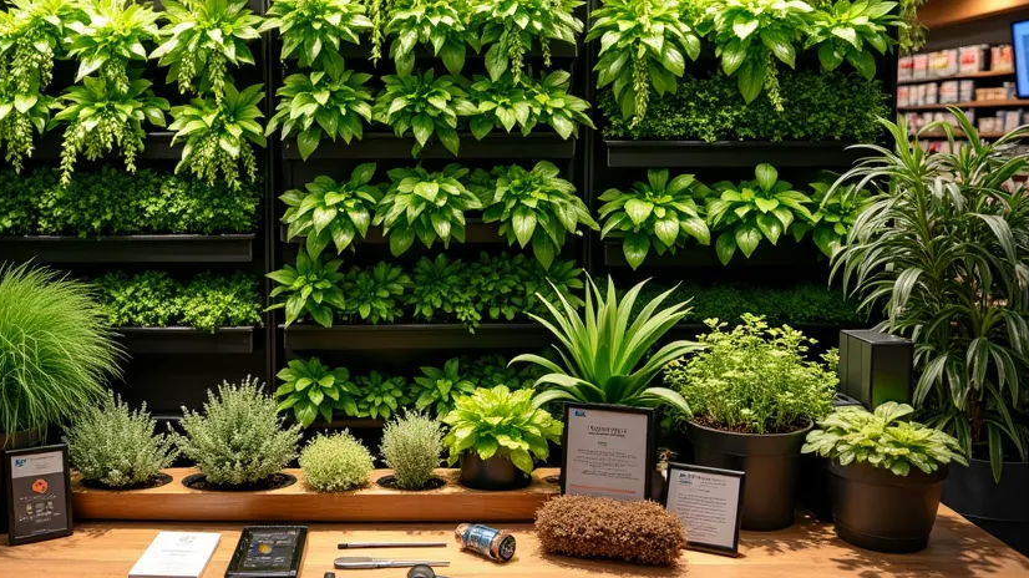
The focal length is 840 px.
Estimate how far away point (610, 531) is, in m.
2.141
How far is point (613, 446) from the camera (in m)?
2.332
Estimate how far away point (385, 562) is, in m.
2.141
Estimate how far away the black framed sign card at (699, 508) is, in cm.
221.3
